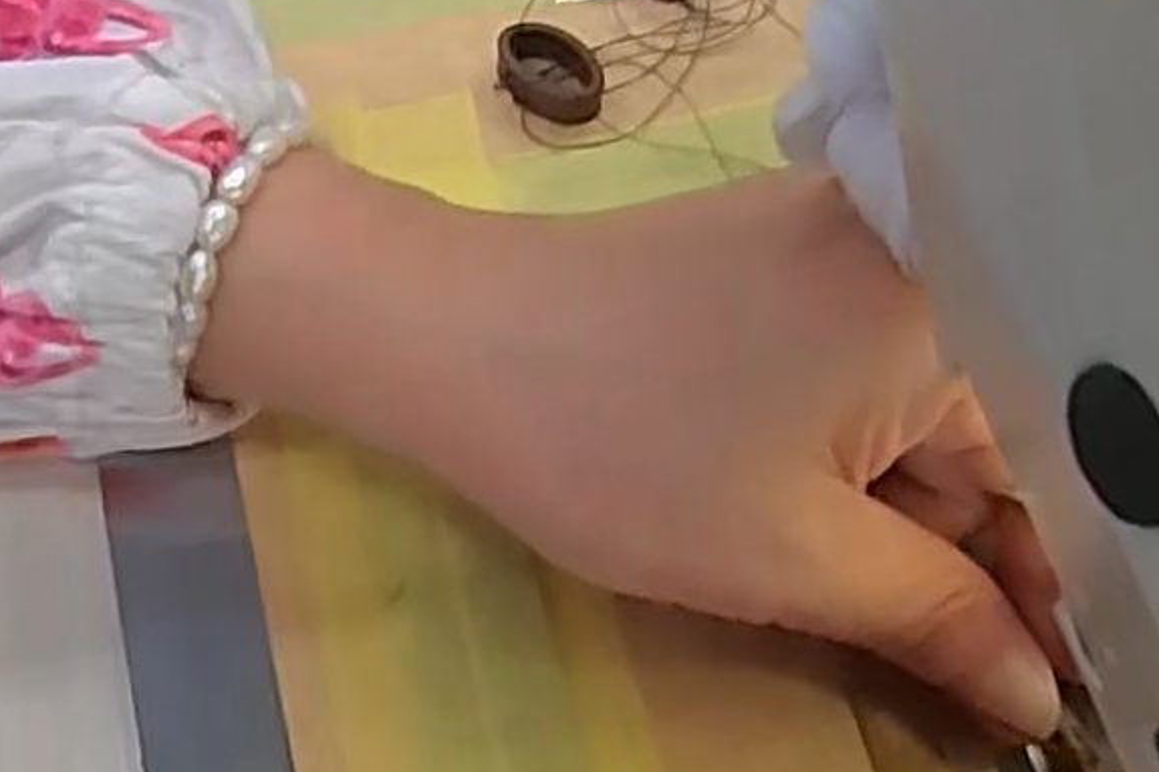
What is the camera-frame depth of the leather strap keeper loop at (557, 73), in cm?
25.6
